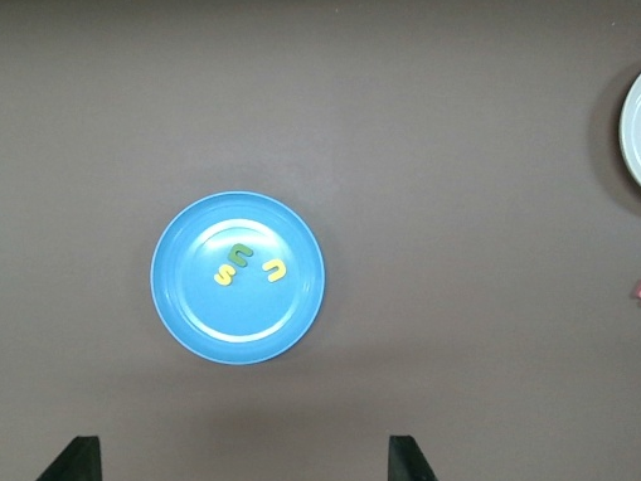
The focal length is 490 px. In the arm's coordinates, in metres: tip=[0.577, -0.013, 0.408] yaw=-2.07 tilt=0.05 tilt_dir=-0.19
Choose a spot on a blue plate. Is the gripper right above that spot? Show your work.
Blue plate: at (238, 262)
Where the gripper would land: (274, 300)
Gap right in the image ≈ -0.041 m
Gap up in the image ≈ 0.045 m
Image right, in the arm's axes = (cos(yaw), sin(yaw)) = (cos(-2.07), sin(-2.07)) = (-0.479, -0.878)
Image up, in the arm's axes = (-sin(yaw), cos(yaw)) = (0.878, -0.479)
Move = gap right × image right + gap up × image up = -0.041 × (-0.479, -0.878) + 0.045 × (0.878, -0.479) = (0.059, 0.014) m
Goal = tip + move = (0.577, -0.013) + (0.059, 0.014) = (0.636, 0.001) m
Length of the move = √(0.059² + 0.014²) = 0.061 m
Lined up (within 0.02 m)? 0.061 ≥ 0.02, so no
